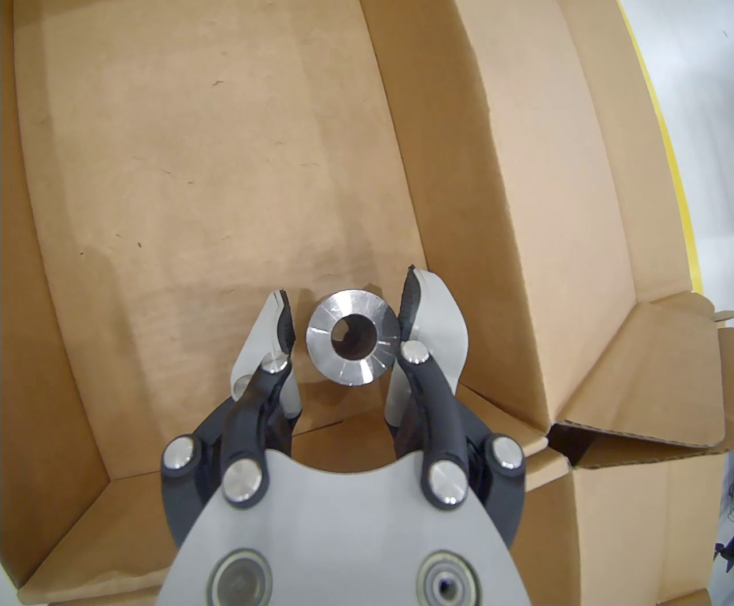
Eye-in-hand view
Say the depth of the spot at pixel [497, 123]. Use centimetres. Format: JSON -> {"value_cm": 10}
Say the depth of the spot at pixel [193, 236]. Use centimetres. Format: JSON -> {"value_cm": 14}
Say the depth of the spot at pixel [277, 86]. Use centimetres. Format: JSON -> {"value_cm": 15}
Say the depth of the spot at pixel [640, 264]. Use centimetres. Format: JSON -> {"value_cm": 22}
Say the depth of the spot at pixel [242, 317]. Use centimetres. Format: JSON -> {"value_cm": 15}
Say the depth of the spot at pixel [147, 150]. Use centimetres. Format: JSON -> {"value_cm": 14}
